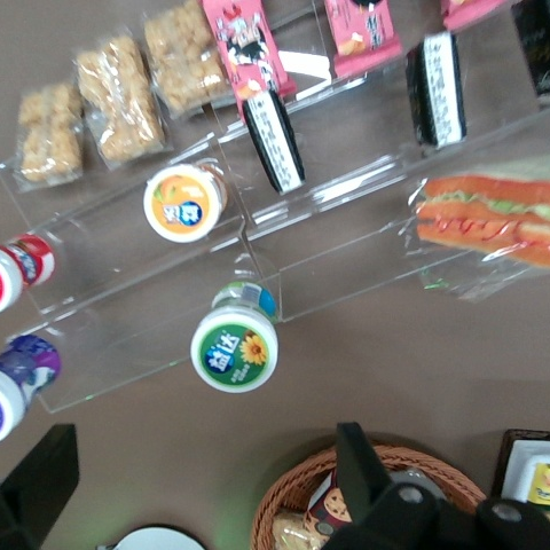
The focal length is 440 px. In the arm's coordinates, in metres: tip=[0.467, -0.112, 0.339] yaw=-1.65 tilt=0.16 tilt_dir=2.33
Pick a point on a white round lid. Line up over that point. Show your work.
White round lid: pixel (235, 346)
Where the gripper would land: (246, 309)
Offset right in the picture: about -0.006 m
Offset up in the picture: about -0.022 m
Picture right, in the arm's axes = (cos(yaw), sin(yaw)) = (cos(-1.65), sin(-1.65)) = (-0.079, -0.997)
Picture up, in the arm's axes = (-sin(yaw), cos(yaw)) = (0.997, -0.079)
Move = offset right * picture right + offset up * picture up = -0.006 * (-0.079, -0.997) + (-0.022) * (0.997, -0.079) = (-0.021, 0.008) m
Target = tip + move = (0.467, -0.112) + (-0.021, 0.008) = (0.446, -0.104) m
Distance to move = sqrt((-0.021)^2 + 0.008^2) = 0.022 m
Lined up before the move (within 0.02 m)? 0.022 >= 0.02, so no
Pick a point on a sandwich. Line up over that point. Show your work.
Sandwich: pixel (529, 211)
Where the gripper would land: (246, 309)
Offset right in the picture: about 0.157 m
Offset up in the picture: about 0.063 m
Picture right, in the arm's axes = (cos(yaw), sin(yaw)) = (cos(-1.65), sin(-1.65)) = (-0.079, -0.997)
Picture up, in the arm's axes = (-sin(yaw), cos(yaw)) = (0.997, -0.079)
Move = offset right * picture right + offset up * picture up = 0.157 * (-0.079, -0.997) + 0.063 * (0.997, -0.079) = (0.050, -0.162) m
Target = tip + move = (0.467, -0.112) + (0.050, -0.162) = (0.517, -0.274) m
Distance to move = sqrt(0.050^2 + (-0.162)^2) = 0.170 m
Lined up before the move (within 0.02 m)? 0.170 >= 0.02, so no
